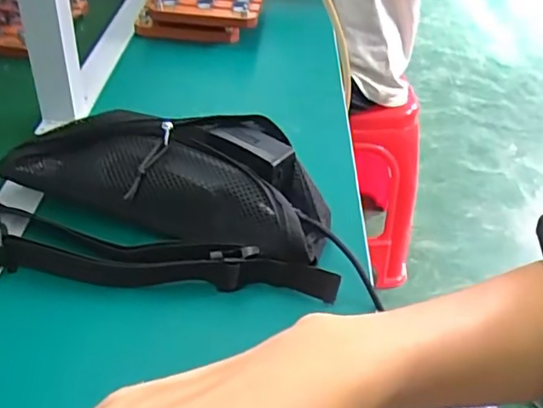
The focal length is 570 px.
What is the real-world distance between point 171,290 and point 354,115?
775 millimetres

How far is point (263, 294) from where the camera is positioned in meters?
0.45

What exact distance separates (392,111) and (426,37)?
4.454 feet

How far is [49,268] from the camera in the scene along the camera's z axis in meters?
0.44

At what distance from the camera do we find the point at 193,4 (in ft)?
2.60

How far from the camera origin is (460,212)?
158.4 cm

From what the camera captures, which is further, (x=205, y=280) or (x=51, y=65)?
(x=51, y=65)

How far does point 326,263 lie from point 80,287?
196mm

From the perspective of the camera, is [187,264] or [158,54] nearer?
[187,264]

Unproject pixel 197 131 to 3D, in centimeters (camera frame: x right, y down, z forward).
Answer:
(-6.4, -6.3, 49.4)

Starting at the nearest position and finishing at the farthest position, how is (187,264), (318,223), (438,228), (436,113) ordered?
(187,264) → (318,223) → (438,228) → (436,113)

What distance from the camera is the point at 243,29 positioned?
2.546 feet

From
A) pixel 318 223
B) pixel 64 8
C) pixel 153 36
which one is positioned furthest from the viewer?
pixel 153 36

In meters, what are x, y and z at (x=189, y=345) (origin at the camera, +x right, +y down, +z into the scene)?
(-0.063, 0.109, 0.440)

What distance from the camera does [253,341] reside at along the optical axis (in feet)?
1.46

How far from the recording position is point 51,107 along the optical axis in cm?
60.2

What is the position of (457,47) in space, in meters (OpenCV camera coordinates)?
(0.756, -0.636, 2.318)

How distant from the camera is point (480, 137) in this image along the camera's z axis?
1877 mm

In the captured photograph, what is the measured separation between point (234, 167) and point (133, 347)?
0.533ft

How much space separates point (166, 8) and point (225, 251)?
47.1 centimetres

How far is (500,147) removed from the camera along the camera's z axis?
6.038 feet

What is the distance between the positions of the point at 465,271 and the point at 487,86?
0.99m
